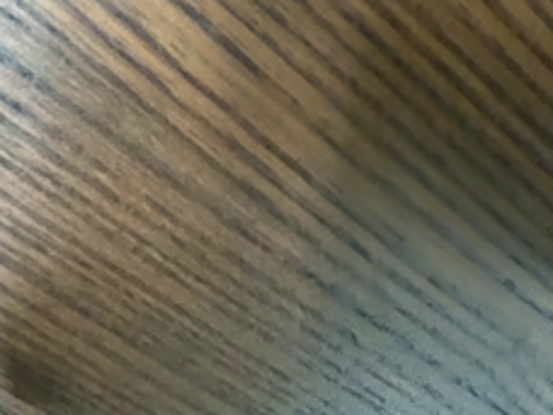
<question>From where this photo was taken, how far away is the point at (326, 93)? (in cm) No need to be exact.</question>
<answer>9 centimeters</answer>
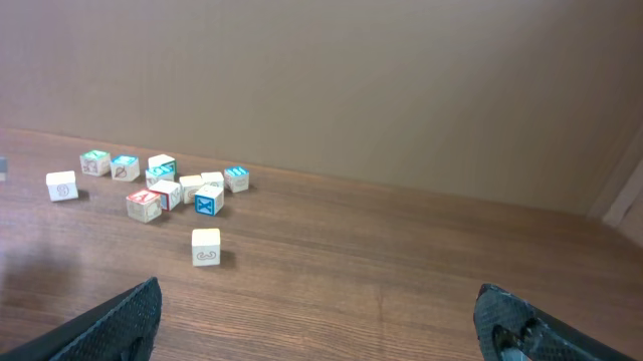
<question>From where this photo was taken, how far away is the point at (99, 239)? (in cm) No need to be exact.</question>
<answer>38 centimeters</answer>
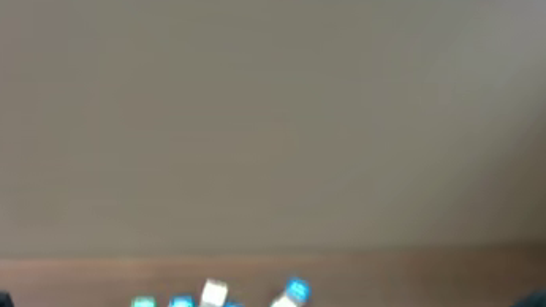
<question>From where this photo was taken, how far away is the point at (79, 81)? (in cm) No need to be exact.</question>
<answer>58 centimeters</answer>
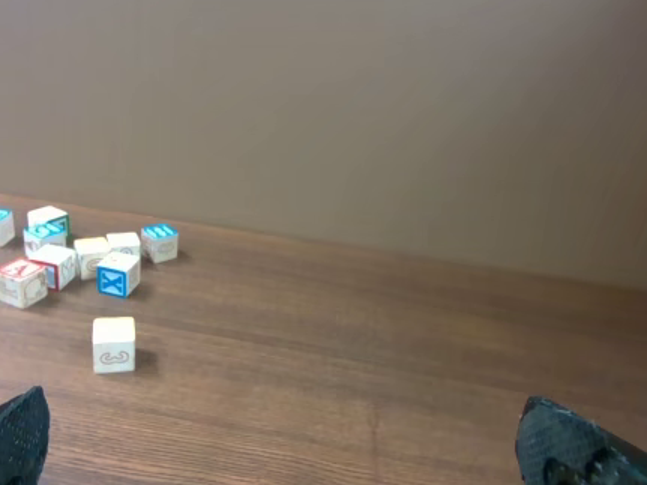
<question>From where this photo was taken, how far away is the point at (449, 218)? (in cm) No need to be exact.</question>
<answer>64 centimeters</answer>
